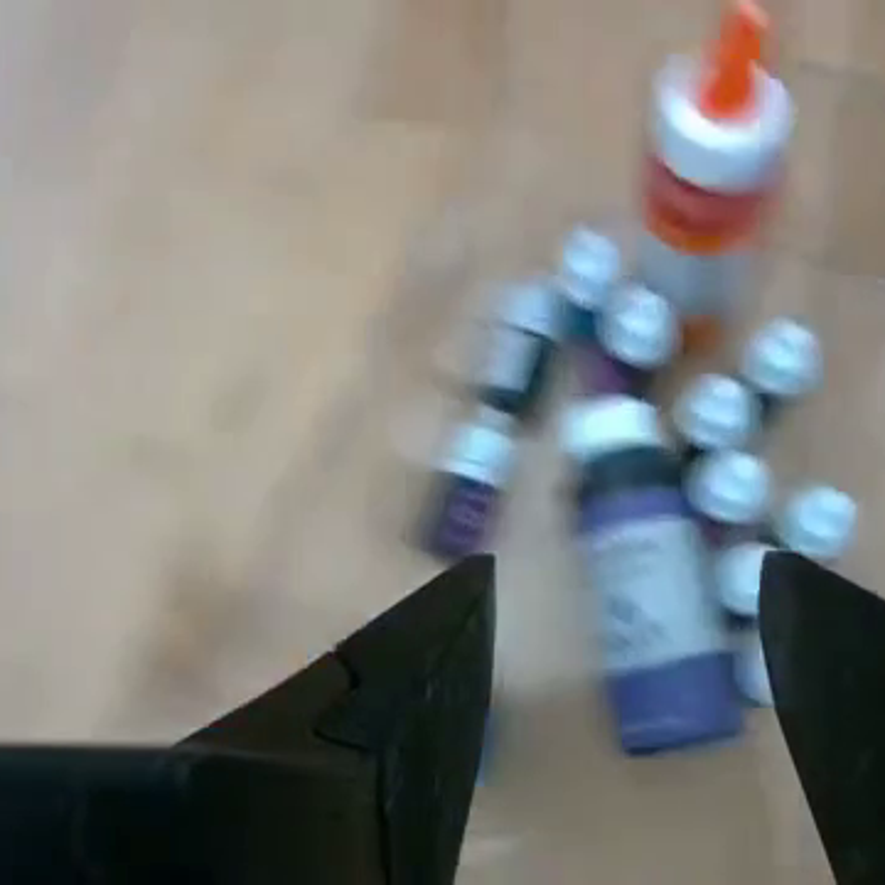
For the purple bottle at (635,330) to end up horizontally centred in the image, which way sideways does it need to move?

Left.

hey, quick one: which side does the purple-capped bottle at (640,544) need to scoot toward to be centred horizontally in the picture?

Left.

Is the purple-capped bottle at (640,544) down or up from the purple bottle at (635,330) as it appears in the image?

Down.

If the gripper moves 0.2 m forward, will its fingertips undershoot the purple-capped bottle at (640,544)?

No.

